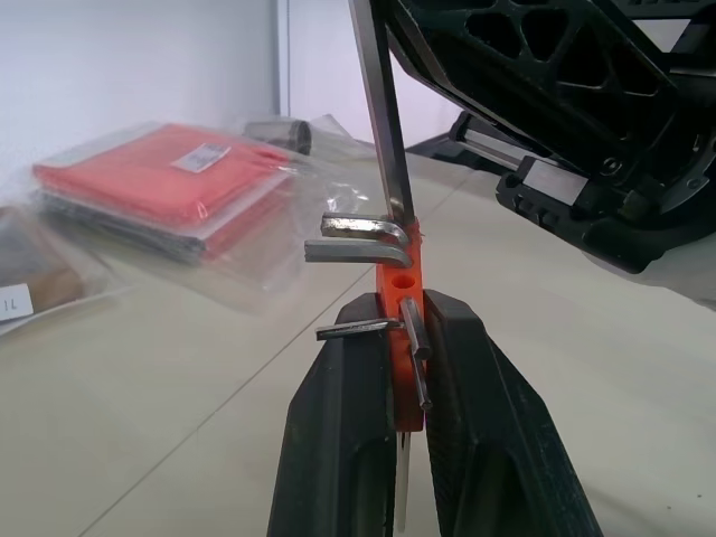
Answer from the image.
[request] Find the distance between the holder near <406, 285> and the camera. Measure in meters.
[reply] The holder near <406, 285> lies at roughly 0.090 m from the camera.
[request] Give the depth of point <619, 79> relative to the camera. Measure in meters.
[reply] From where the picture was taken, point <619, 79> is about 0.084 m away.
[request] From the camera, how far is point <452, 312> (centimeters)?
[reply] Relative to the camera, point <452, 312> sits at a depth of 8.1 cm.
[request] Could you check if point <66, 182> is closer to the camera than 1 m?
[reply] Yes
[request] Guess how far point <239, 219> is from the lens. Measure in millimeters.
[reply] Point <239, 219> is at a depth of 436 mm.
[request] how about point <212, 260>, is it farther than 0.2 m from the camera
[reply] Yes
